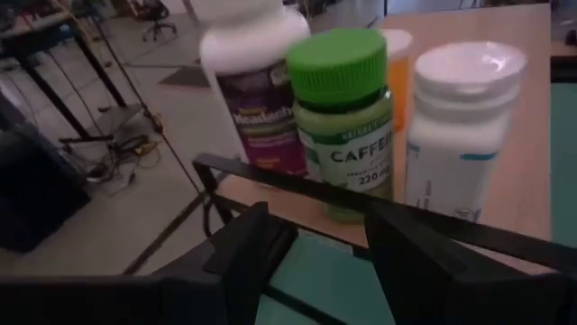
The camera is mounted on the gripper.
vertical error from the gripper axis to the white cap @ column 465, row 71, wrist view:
Up: 5.1 cm.
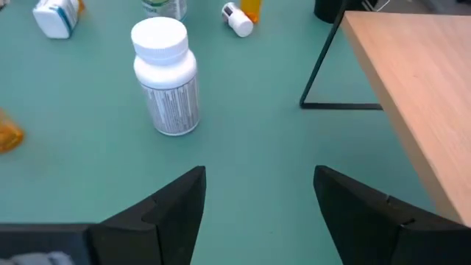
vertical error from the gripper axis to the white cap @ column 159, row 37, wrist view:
Up: 6.2 cm.
